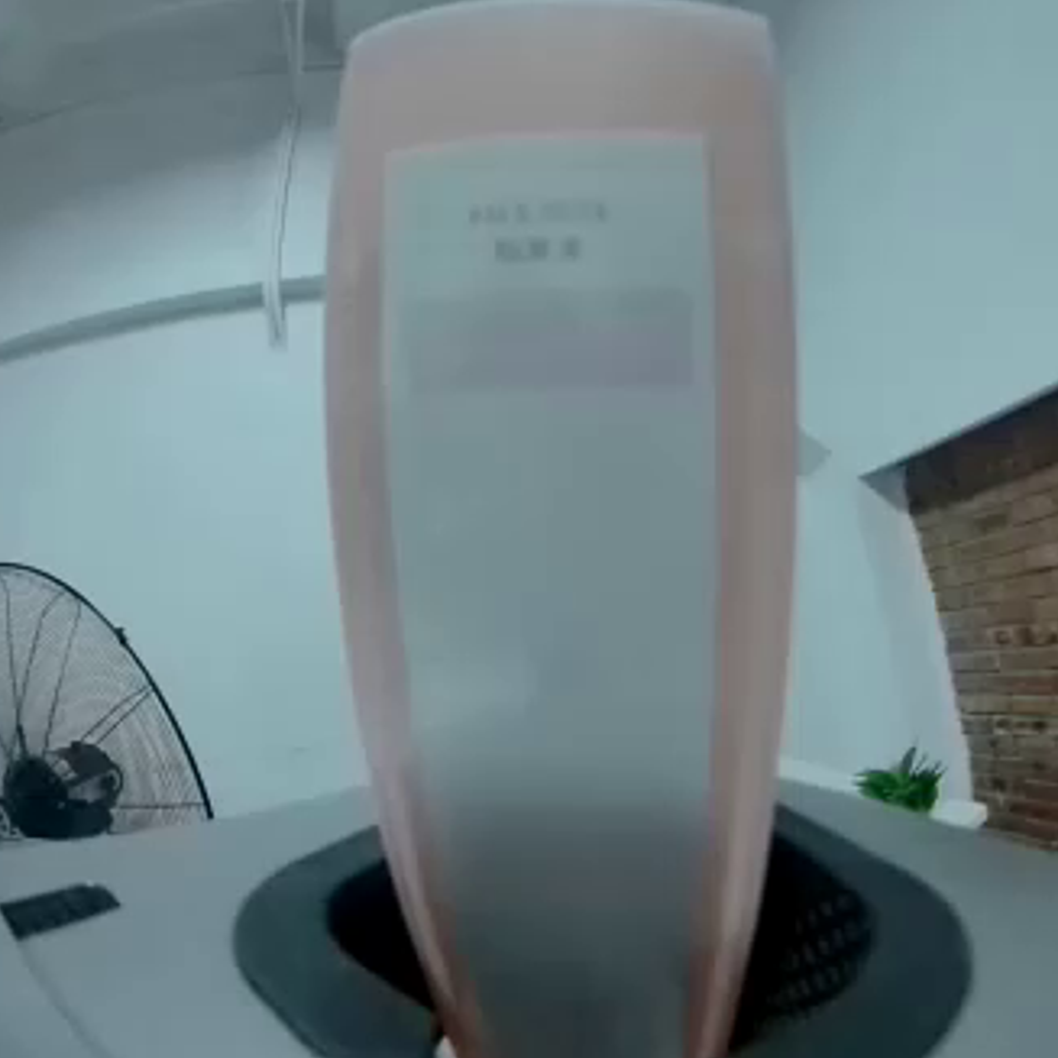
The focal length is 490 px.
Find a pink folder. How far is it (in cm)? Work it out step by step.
Position in the image: (551, 781)
Opposite edges: (344, 626), (791, 626)
Size in pixels = 791 - 344 = 447 px
Physical size ~ 5.3 cm
Distance from the camera = focal length * physical size / size in pixels = 490 * 5.3 / 447 = 5.8 cm
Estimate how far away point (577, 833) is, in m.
0.058
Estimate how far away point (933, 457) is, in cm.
113.5
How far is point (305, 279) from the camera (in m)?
1.018
